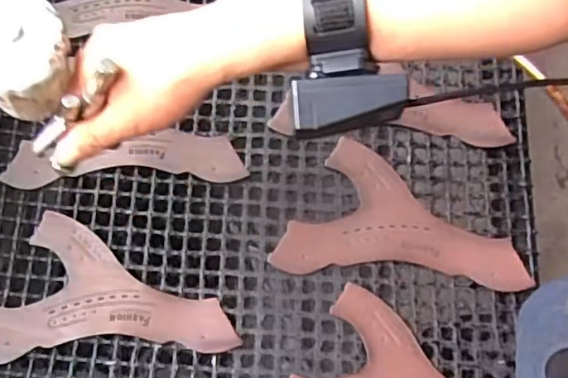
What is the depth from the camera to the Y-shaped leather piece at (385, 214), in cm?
55.4
